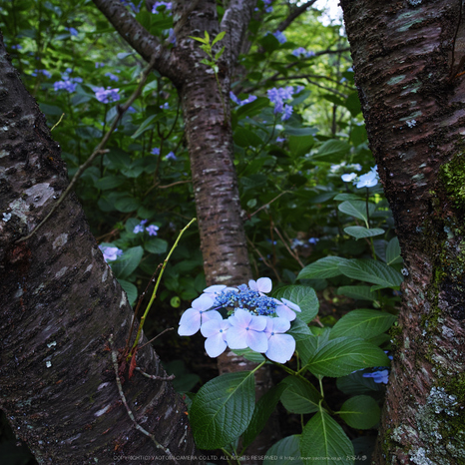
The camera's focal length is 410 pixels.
[INFO] the broad green leaf seen at column 345, row 357 range from camera (centimeters): 51
